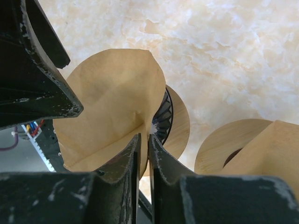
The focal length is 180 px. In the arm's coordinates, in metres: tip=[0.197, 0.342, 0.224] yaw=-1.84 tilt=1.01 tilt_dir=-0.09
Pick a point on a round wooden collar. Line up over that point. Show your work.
Round wooden collar: pixel (182, 131)
Spot straight below the gripper: (177, 135)
Offset right in the image ≈ 0.023 m
Offset up in the image ≈ 0.006 m
Image right, in the arm's axes = (cos(yaw), sin(yaw)) = (cos(-1.84), sin(-1.84)) = (-0.266, -0.964)
Image up, in the arm's axes = (-sin(yaw), cos(yaw)) = (0.964, -0.266)
Move = offset right * image right + offset up * image up = 0.023 * (-0.266, -0.964) + 0.006 * (0.964, -0.266) = (0.000, -0.024) m
Goal = tip + move = (0.197, 0.342) + (0.000, -0.024) = (0.197, 0.318) m
Distance to move = sqrt(0.000^2 + (-0.024)^2) = 0.024 m
Lined up to begin with (within 0.02 m)? 0.024 >= 0.02, so no
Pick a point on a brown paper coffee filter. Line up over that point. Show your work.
Brown paper coffee filter: pixel (112, 98)
Spot straight below the gripper: (177, 135)
Offset right in the image ≈ -0.037 m
Offset up in the image ≈ 0.037 m
Image right, in the arm's axes = (cos(yaw), sin(yaw)) = (cos(-1.84), sin(-1.84)) = (-0.266, -0.964)
Image up, in the arm's axes = (-sin(yaw), cos(yaw)) = (0.964, -0.266)
Move = offset right * image right + offset up * image up = -0.037 * (-0.266, -0.964) + 0.037 * (0.964, -0.266) = (0.046, 0.026) m
Goal = tip + move = (0.197, 0.342) + (0.046, 0.026) = (0.243, 0.368) m
Distance to move = sqrt(0.046^2 + 0.026^2) = 0.053 m
Lined up to begin with (within 0.02 m)? 0.053 >= 0.02, so no
